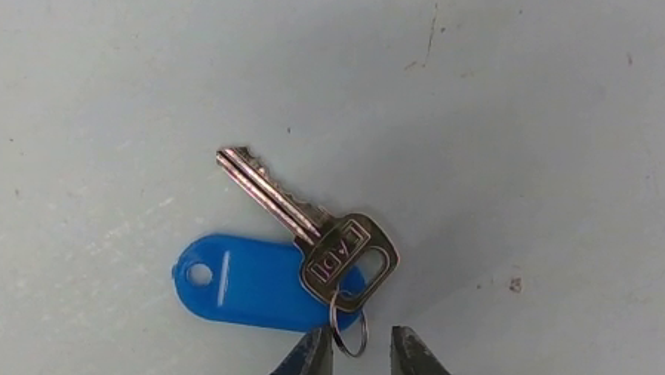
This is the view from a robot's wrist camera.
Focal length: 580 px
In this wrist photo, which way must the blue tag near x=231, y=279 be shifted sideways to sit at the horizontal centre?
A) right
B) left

A

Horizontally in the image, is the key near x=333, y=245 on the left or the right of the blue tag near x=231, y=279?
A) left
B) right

B

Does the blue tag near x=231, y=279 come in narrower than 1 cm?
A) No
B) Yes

A

